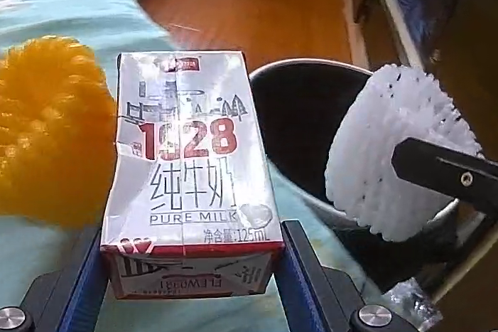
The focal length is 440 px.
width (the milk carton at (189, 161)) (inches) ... 1.7
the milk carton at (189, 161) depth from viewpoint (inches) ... 4.8
